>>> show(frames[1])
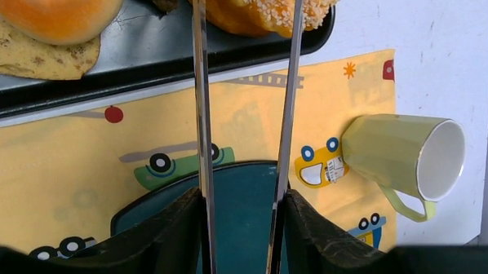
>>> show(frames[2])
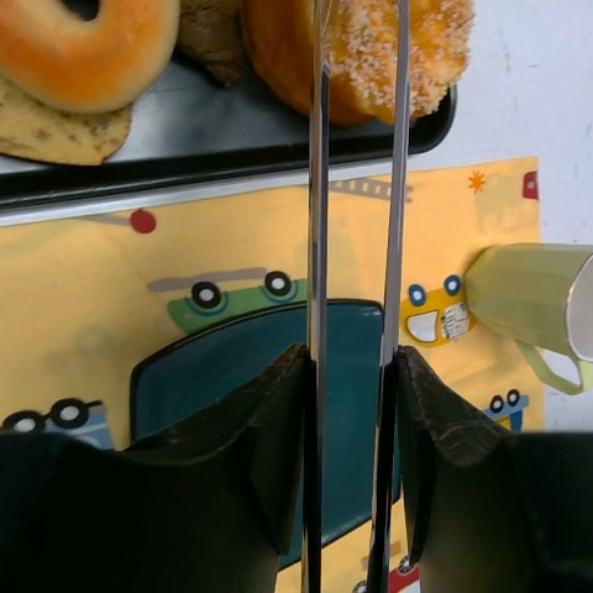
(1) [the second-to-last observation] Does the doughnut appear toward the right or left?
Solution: left
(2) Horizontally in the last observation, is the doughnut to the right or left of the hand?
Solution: left
